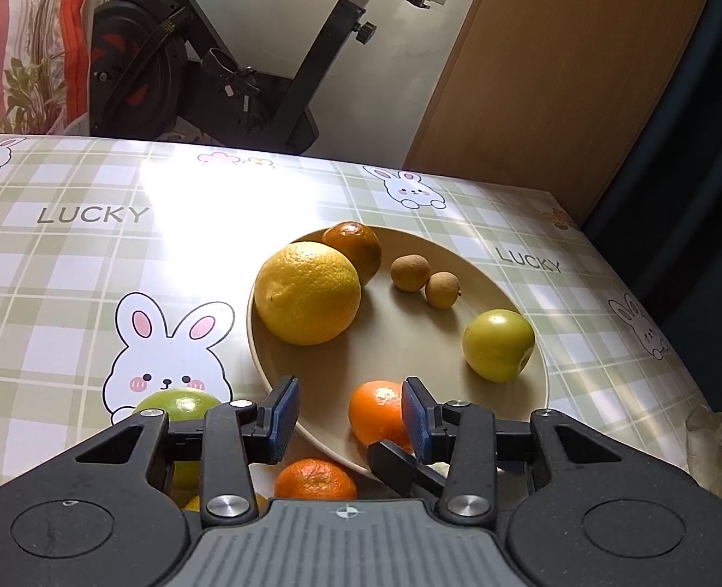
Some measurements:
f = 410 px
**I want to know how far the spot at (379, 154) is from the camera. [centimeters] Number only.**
131.7

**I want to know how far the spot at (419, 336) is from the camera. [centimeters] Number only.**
27.0

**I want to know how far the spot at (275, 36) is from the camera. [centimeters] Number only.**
106.3

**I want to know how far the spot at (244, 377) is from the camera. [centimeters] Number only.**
21.2

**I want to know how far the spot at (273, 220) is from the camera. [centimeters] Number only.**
31.6

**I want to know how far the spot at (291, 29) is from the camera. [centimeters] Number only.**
104.2

